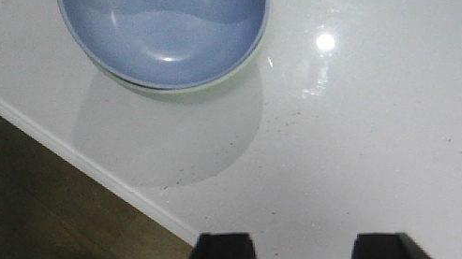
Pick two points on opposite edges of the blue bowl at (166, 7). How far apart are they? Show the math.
True span: about 13.2 cm
Edges: (60, 10), (267, 10)
Span in the image = 267 - 60 = 207 px
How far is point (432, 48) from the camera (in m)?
0.386
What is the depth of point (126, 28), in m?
0.349
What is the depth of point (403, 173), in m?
0.347
